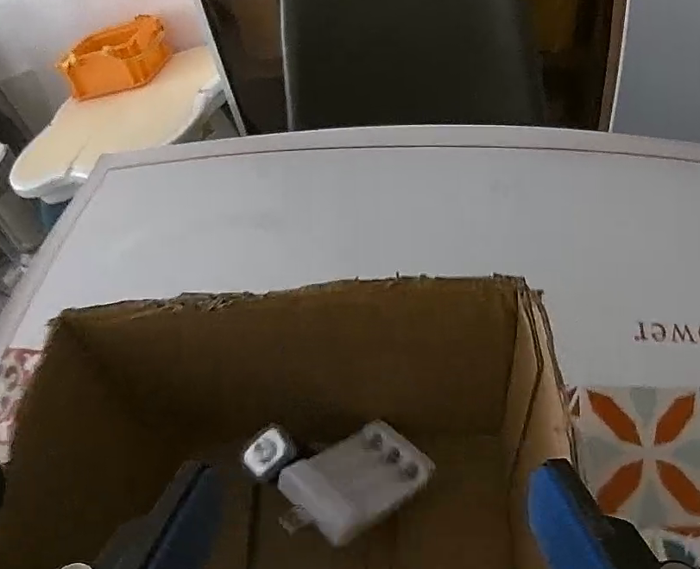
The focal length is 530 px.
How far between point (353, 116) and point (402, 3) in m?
0.20

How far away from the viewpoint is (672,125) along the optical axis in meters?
0.89

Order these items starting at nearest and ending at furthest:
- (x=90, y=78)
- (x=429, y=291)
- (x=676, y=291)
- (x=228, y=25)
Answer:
1. (x=429, y=291)
2. (x=676, y=291)
3. (x=228, y=25)
4. (x=90, y=78)

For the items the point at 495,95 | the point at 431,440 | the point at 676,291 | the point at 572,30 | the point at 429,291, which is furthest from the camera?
the point at 572,30

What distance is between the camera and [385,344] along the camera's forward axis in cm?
24.5

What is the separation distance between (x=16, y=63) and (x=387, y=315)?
1.99 m

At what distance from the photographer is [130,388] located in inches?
11.25

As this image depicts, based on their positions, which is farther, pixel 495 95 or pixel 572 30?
pixel 572 30

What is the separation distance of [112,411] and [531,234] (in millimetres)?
344

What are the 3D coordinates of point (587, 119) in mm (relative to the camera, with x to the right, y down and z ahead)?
(545, -394, 1112)

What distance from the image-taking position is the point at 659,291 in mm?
368

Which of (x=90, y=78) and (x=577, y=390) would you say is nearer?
(x=577, y=390)

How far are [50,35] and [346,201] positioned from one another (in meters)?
1.60

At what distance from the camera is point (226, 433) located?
32.5cm

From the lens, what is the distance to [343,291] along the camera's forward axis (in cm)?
22.4

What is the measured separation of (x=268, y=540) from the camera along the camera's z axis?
0.970ft

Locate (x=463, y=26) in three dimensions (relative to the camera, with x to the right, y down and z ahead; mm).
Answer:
(166, -393, 725)

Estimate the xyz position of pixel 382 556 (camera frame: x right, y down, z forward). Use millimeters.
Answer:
(18, 156, 278)

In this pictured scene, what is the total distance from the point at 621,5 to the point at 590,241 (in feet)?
2.16

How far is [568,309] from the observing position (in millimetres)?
374

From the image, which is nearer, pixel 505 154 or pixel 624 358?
pixel 624 358

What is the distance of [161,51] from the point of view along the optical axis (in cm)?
138.4

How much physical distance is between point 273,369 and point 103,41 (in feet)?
5.02
